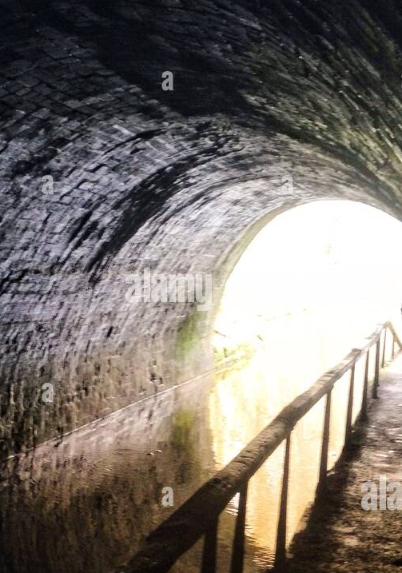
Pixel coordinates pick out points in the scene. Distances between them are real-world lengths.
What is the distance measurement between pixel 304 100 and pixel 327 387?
2.18 metres

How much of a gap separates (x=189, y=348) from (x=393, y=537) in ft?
32.0

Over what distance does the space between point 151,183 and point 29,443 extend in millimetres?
3235

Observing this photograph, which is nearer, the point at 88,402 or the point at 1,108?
the point at 1,108

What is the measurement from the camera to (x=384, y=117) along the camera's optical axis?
4.61 metres

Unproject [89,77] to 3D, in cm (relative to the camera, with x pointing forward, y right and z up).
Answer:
(609, -80, 148)

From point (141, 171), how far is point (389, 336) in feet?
34.7

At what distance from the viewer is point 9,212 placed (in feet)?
24.7

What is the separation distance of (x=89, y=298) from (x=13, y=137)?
13.3ft

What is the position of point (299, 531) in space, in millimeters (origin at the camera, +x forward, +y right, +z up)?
(6013, 700, -1744)

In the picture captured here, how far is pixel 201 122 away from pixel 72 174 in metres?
1.27

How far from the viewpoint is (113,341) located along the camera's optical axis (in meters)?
11.8

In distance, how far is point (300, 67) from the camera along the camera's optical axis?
5.08 metres

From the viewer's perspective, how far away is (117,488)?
27.6 feet

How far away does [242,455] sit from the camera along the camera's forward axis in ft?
12.9

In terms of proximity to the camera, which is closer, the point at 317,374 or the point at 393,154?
the point at 393,154

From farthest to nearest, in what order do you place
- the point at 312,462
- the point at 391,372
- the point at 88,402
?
the point at 391,372 → the point at 88,402 → the point at 312,462

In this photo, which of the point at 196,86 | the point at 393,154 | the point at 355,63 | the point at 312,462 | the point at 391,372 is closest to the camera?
the point at 355,63

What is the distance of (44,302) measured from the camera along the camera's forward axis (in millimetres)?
9209

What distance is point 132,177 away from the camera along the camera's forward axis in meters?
8.76

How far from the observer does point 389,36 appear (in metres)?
3.33

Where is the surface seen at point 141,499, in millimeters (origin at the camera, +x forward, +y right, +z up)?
(8044, -574, -2038)

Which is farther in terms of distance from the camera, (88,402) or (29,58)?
(88,402)
